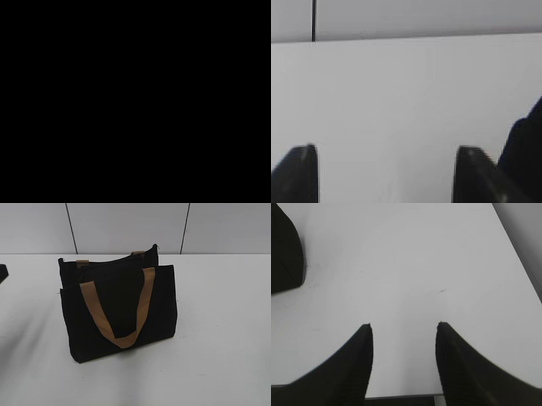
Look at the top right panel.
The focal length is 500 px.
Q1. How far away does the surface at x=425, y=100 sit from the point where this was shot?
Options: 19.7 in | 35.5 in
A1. 19.7 in

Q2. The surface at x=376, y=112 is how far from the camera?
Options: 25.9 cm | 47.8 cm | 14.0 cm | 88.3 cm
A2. 47.8 cm

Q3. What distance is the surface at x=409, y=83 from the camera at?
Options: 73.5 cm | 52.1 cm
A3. 52.1 cm

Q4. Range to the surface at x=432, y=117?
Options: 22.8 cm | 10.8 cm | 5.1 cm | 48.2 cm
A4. 48.2 cm

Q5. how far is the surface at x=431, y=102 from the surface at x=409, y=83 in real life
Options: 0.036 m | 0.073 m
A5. 0.036 m

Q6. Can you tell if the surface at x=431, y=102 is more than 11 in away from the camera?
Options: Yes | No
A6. Yes

